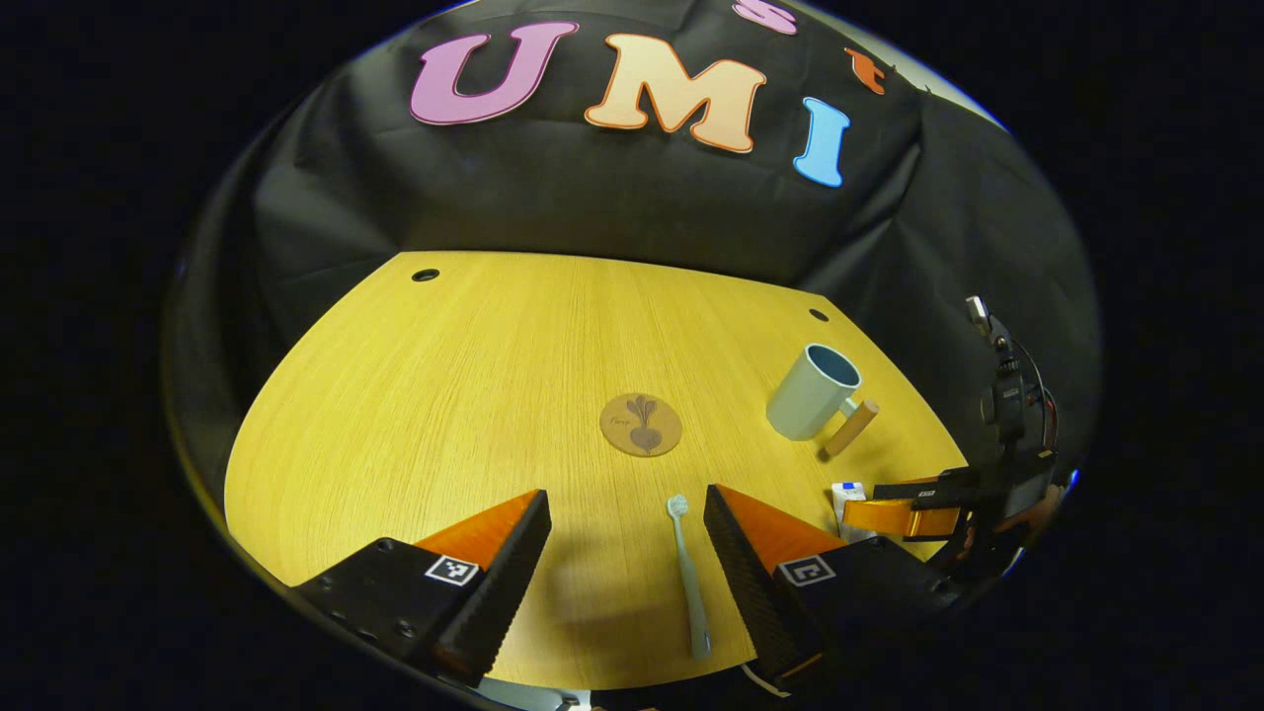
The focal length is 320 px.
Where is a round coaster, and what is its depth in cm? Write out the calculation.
Pixel: (638, 418)
Opposite edges: (600, 425), (681, 425)
Apparent size = 681 - 600 = 81 px
True size: about 8.1 cm
Distance = focal length * true size / apparent size = 320 * 8.1 / 81 = 32.0 cm
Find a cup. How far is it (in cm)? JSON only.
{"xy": [818, 386], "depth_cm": 27.7}
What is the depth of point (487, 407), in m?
0.281
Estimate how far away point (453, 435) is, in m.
0.245
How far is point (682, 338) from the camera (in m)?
0.460
